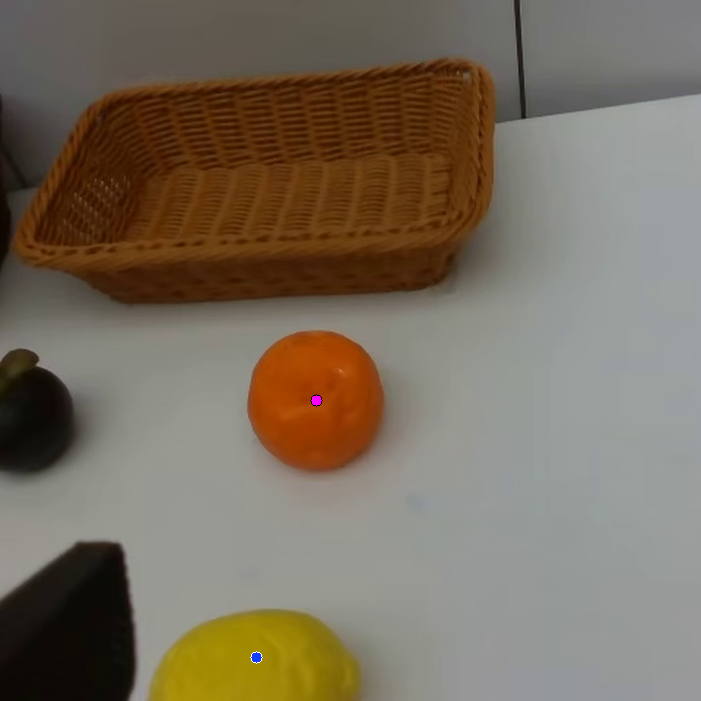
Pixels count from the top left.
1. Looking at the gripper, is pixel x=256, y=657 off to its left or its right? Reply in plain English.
The side of the gripper that pixel x=256, y=657 is on is the left.
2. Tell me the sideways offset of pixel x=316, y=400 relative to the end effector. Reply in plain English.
The left-right offset of pixel x=316, y=400 with respect to the end effector is 0.044 meters to the left.
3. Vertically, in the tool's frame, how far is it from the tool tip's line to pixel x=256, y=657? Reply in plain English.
Measured in the wrist cam image, pixel x=256, y=657's vertical distance from the end effector's aim line is 0.168 meters down.
